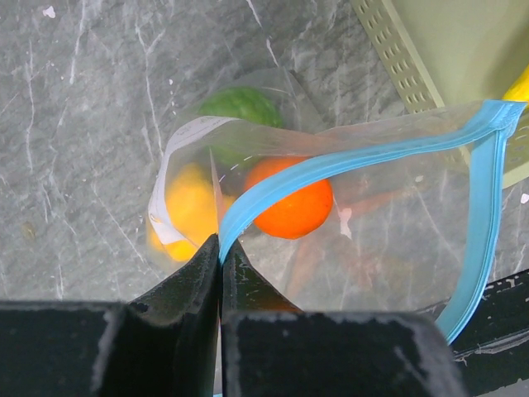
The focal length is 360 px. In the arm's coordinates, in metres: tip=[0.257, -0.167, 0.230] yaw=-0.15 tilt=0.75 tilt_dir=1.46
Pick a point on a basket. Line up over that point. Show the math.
Basket: at (456, 45)
Going straight down, the gripper lands at: (240, 188)
Error right in the picture ~ 0.198 m
Error up in the picture ~ 0.139 m
Picture right, in the arm's axes = (cos(yaw), sin(yaw)) = (cos(-0.15), sin(-0.15)) = (0.989, -0.149)
Picture up, in the arm's axes = (-sin(yaw), cos(yaw)) = (0.149, 0.989)
Move = error right * picture right + error up * picture up = 0.198 * (0.989, -0.149) + 0.139 * (0.149, 0.989) = (0.217, 0.108) m
Target = tip + move = (0.257, -0.167) + (0.217, 0.108) = (0.474, -0.059) m
Length of the move = sqrt(0.217**2 + 0.108**2) = 0.242 m
Lined up already (within 0.02 m)? 0.242 >= 0.02, so no
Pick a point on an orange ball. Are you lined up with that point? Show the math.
Orange ball: at (296, 215)
Going straight down, the gripper lands at: (240, 188)
Error right in the picture ~ 0.045 m
Error up in the picture ~ -0.009 m
Picture right, in the arm's axes = (cos(yaw), sin(yaw)) = (cos(-0.15), sin(-0.15)) = (0.989, -0.149)
Picture up, in the arm's axes = (-sin(yaw), cos(yaw)) = (0.149, 0.989)
Move = error right * picture right + error up * picture up = 0.045 * (0.989, -0.149) + (-0.009) * (0.149, 0.989) = (0.043, -0.016) m
Target = tip + move = (0.257, -0.167) + (0.043, -0.016) = (0.300, -0.183) m
Length of the move = sqrt(0.043**2 + (-0.016)**2) = 0.046 m
Lined up (within 0.02 m)? 0.046 >= 0.02, so no
